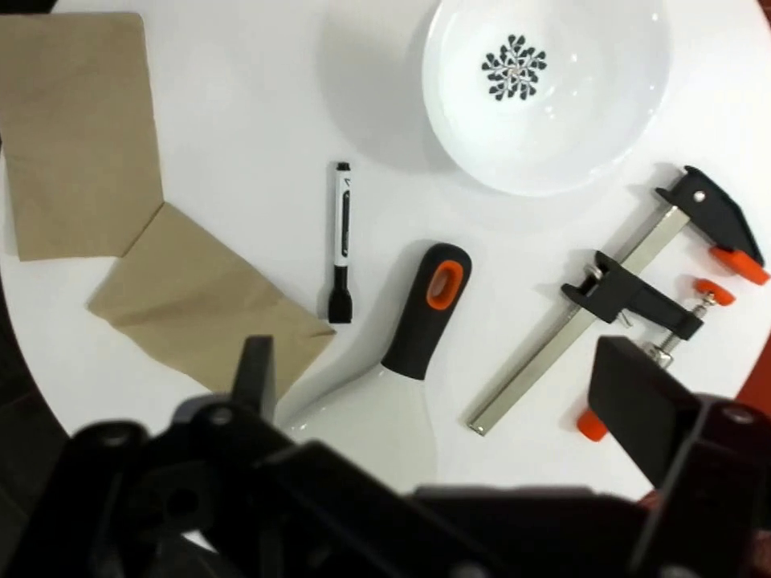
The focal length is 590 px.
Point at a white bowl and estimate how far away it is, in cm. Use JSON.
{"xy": [564, 120], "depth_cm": 41.2}
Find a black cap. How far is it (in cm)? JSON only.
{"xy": [340, 303], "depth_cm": 45.4}
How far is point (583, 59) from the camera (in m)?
0.404
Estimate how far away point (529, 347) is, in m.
0.484
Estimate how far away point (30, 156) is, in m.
0.398
